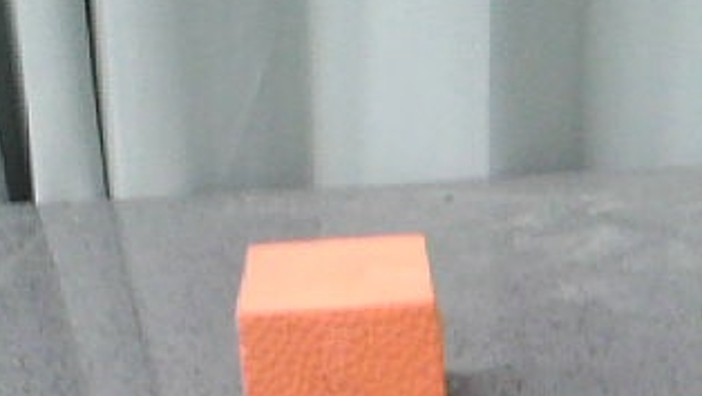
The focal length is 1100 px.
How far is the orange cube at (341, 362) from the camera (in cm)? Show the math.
Actual span ≈ 5.7 cm
Edge pixels: (245, 370), (441, 355)
Apparent span = √((441 - 245)² + (370 - 355)²) = 197 px
Distance from the camera = focal length · actual span / apparent span = 1100 · 5.7 / 197 = 31.8 cm
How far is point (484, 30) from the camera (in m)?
0.63
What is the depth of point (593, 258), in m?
0.52
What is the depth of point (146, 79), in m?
0.63
